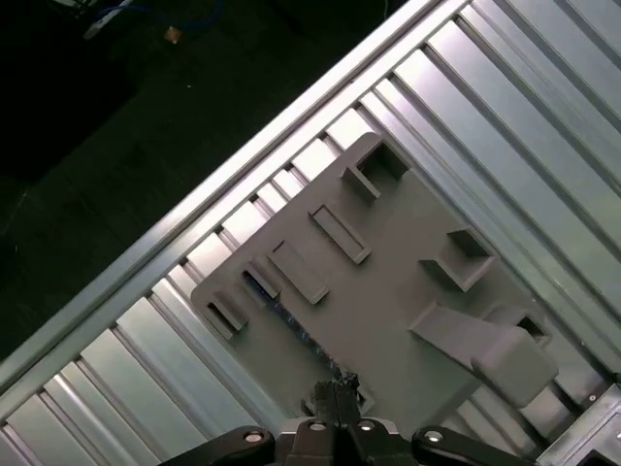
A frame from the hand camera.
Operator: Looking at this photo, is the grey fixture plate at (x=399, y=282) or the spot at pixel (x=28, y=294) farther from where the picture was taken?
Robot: The spot at pixel (x=28, y=294)
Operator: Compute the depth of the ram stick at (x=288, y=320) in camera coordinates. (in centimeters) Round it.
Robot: 30 centimeters
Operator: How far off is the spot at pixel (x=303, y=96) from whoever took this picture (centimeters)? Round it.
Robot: 33 centimeters
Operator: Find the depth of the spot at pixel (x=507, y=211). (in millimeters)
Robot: 327 millimeters
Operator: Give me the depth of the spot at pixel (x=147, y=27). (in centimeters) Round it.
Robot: 117 centimeters
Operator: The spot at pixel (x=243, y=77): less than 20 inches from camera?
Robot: No
